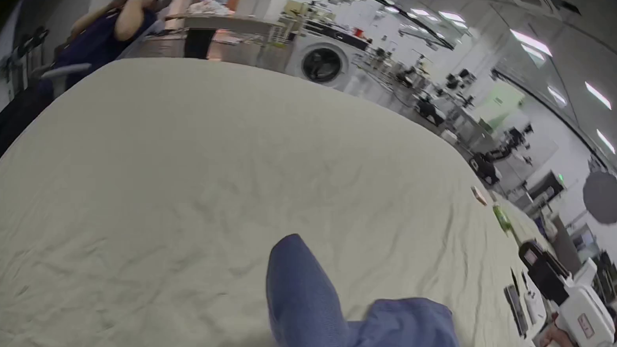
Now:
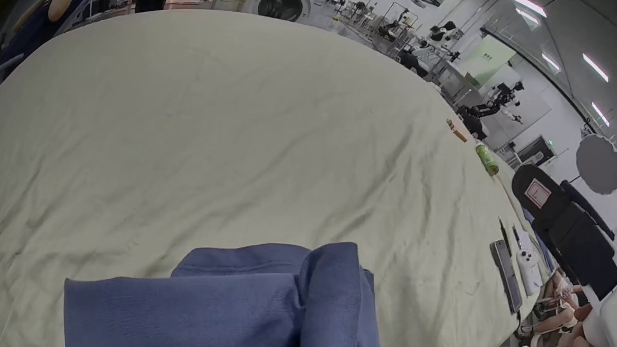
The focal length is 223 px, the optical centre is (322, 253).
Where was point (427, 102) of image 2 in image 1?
[458, 177]
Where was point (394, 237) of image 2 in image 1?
[451, 289]
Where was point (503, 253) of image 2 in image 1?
[514, 294]
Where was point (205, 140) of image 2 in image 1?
[354, 229]
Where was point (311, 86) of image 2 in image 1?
[392, 180]
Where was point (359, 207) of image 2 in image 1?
[433, 272]
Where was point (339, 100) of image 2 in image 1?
[409, 191]
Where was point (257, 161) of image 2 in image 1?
[384, 246]
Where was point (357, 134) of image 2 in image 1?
[424, 221]
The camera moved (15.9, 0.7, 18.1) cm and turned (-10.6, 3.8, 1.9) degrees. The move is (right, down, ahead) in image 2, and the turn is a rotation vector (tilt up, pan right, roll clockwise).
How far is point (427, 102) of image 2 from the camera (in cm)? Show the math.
Same point in image 1: (458, 177)
Lens distortion: too large to triangulate
Depth by eye ≈ 63.2 cm
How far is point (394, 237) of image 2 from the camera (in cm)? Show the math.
Same point in image 1: (451, 289)
Lens distortion: too large to triangulate
Depth by eye ≈ 26.7 cm
